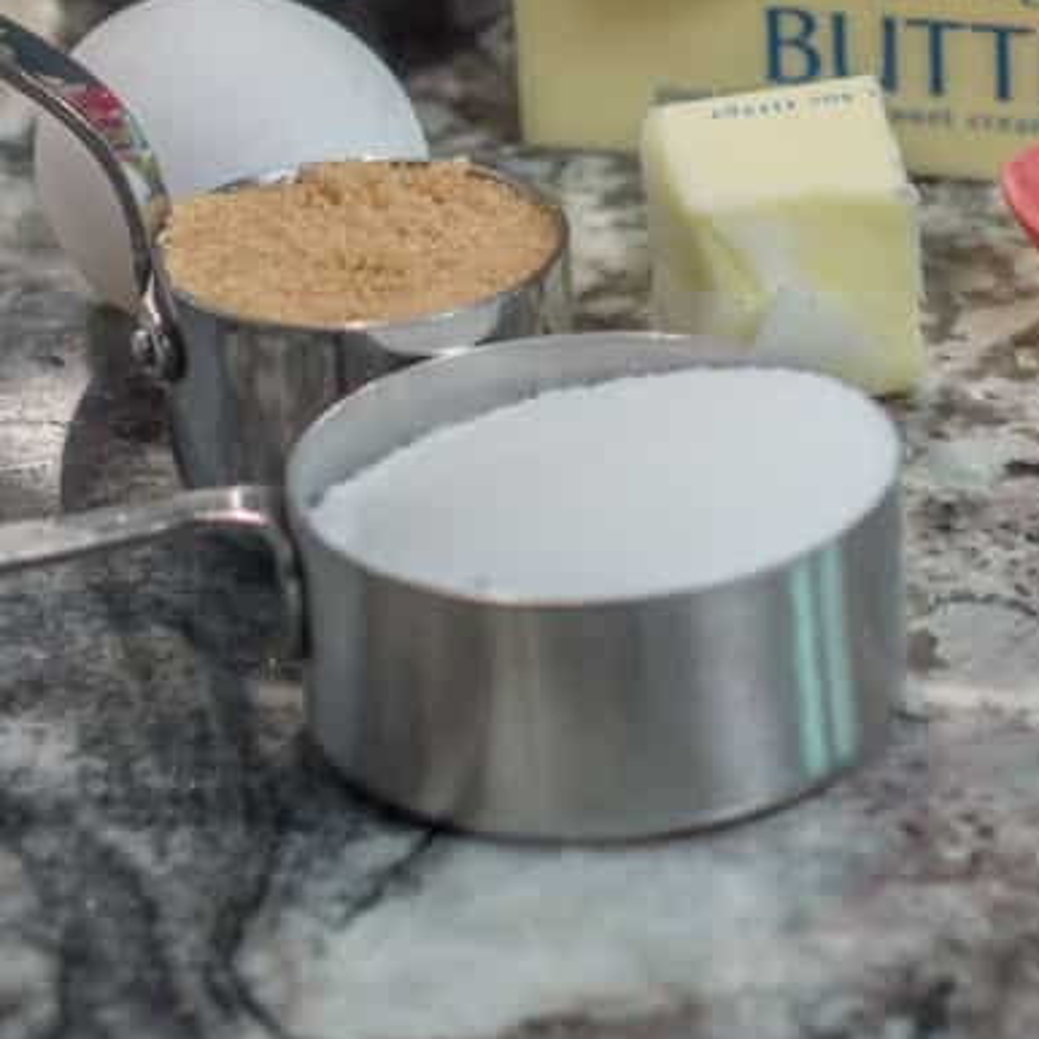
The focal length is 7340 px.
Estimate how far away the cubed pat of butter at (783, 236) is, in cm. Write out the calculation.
Endpoints: (870, 79), (870, 393)
Physical span ≈ 4.3 cm
Span in the image = 393 - 79 = 314 px
Depth = focal length * physical span / span in the image = 7340 * 4.3 / 314 = 100.5 cm
